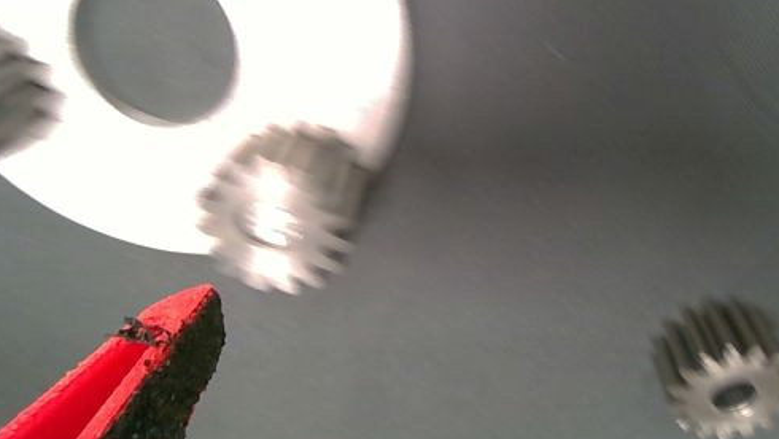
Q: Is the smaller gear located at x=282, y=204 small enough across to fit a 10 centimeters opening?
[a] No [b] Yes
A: b
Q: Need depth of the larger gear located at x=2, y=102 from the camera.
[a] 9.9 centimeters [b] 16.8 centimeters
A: b
